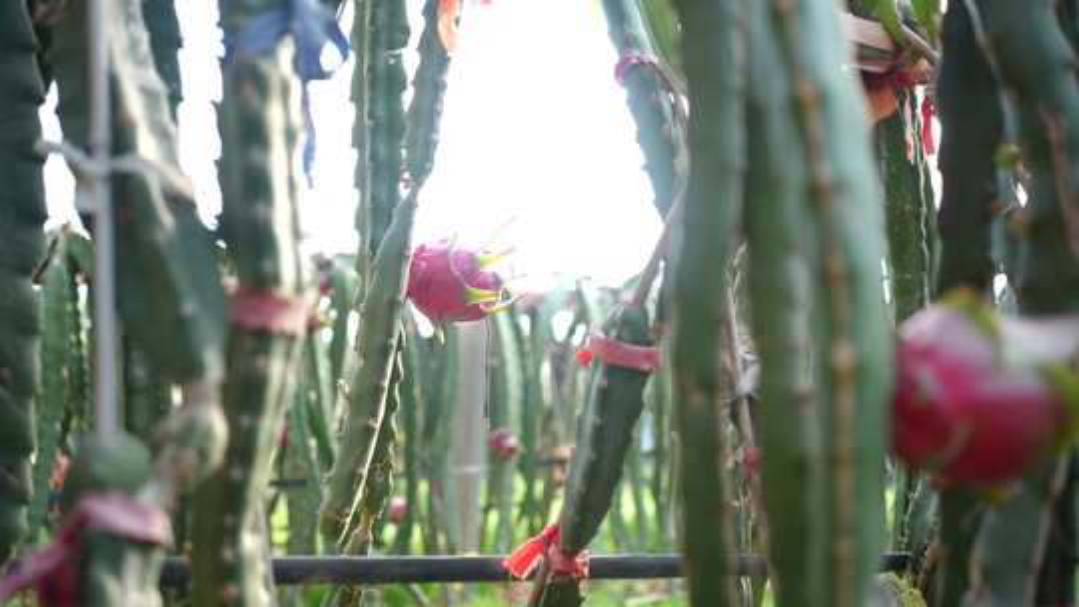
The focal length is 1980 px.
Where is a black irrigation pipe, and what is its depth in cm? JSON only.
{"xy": [468, 572], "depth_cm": 185.2}
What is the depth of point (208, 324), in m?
1.199
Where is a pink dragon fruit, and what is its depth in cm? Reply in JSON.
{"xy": [972, 398], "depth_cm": 115.7}
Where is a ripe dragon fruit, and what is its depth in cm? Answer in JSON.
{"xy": [454, 282], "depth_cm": 225.5}
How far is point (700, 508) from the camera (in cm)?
118.0
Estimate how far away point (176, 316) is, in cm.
119.7
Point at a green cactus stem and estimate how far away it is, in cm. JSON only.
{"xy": [782, 332], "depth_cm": 114.7}
